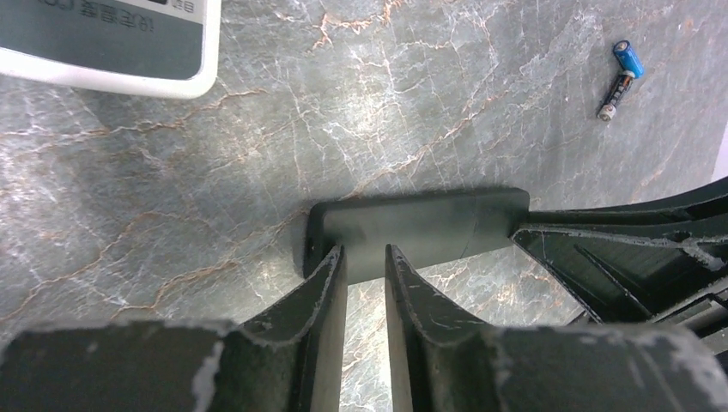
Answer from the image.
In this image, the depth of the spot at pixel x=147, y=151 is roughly 114mm.
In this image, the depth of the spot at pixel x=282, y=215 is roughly 148mm.
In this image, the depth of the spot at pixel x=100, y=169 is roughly 108mm.
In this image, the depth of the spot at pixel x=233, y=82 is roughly 124mm.
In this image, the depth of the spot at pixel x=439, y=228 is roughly 190mm.
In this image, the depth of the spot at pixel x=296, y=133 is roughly 142mm.
